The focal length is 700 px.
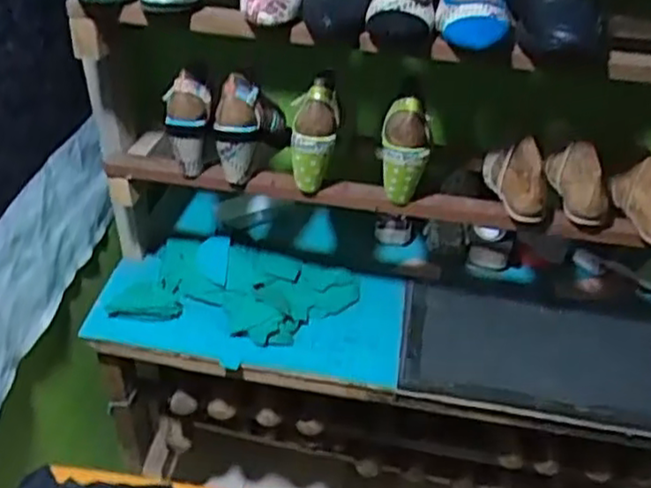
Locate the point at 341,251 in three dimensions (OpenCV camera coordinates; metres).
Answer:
(0.030, 0.013, 1.331)

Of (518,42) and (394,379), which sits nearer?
(518,42)

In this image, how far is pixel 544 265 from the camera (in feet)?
4.43

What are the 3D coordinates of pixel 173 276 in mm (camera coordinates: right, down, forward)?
(-264, 57, 1215)

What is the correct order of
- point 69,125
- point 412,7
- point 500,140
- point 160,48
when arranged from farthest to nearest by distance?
point 500,140
point 69,125
point 160,48
point 412,7

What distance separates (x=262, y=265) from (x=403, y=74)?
1.361 ft

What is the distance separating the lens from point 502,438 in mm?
1240

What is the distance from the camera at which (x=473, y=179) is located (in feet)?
3.78

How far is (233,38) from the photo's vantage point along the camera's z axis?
2.966ft

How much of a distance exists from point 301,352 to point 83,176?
1.554ft

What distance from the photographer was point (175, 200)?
4.369 feet

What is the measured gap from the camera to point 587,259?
1.33 metres

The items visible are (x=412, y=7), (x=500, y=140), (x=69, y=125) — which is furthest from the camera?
(x=500, y=140)

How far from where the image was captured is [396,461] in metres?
1.43

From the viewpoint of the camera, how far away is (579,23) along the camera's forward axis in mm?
844

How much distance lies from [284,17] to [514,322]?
65.5 centimetres

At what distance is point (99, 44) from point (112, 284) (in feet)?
1.45

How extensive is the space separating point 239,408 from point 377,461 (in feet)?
1.13

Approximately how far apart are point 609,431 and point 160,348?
0.70 meters

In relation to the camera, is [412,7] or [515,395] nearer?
[412,7]

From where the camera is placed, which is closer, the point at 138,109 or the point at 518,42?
the point at 518,42

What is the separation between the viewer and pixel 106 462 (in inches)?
51.35

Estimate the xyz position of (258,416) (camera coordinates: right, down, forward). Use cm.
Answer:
(-12.3, 31.2, 128.0)
